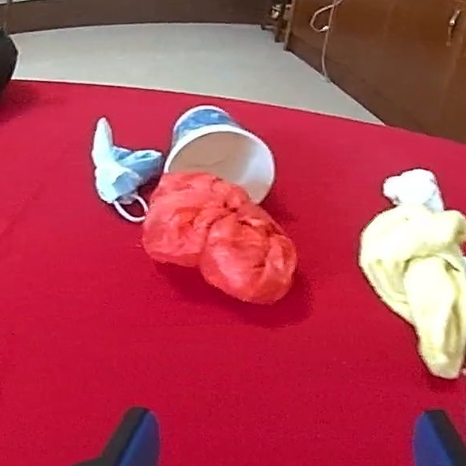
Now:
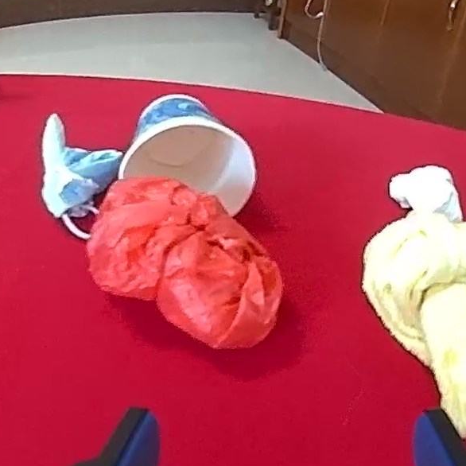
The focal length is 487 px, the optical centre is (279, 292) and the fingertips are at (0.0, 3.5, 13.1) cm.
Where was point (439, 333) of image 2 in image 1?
[417, 295]
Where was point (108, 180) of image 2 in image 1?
[152, 174]
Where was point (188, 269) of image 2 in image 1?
[225, 240]
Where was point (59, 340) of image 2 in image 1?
[114, 300]
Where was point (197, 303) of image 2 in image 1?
[232, 265]
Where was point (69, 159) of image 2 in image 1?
[118, 156]
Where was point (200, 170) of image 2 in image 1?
[229, 167]
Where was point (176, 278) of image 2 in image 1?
[216, 246]
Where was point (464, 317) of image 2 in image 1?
[437, 282]
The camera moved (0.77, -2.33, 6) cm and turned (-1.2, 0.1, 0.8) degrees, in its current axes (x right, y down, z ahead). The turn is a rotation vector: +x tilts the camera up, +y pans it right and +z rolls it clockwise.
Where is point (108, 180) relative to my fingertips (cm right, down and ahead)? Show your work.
In image 1: (152, 174)
Lens distortion: too large to triangulate
Estimated depth ~ 28.3 cm
Right of the camera ~ -10.6 cm
Down from the camera ~ -7.0 cm
Offset = (right, down, depth) - fingertips = (-10.6, -7.0, 28.3) - (0.0, 3.5, 13.1) = (-10.6, -10.5, 15.2) cm
Between the fingers? no
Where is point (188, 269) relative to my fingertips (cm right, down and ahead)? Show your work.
In image 1: (225, 240)
Lens distortion: small
Corrected for the turn = (225, 240) rotated by (1.2, -0.1, -0.8) degrees = (223, 230)
Disparity in y = 230 - 269 = -39 px
Pixels from centre = 230 - 292 = -62 px
Depth = (focal length * move down - pixels from centre * move ahead) / disparity = (487 * (-2.33) - (-62) * 6) / (-39) = (-1134.71 - (-372)) / (-39) = -762.71 / (-39) = 19.6 cm
Right of the camera = (x - centre x) * depth / focal length = (188 - 279) * 19.6 / 487 = -3.7 cm
Down from the camera = (y - centre y) * depth / focal length = (269 - 292) * 19.6 / 487 = -0.9 cm
Offset = (right, down, depth) - fingertips = (-3.7, -0.9, 19.6) - (0.0, 3.5, 13.1) = (-3.7, -4.4, 6.5) cm
Between the fingers? no
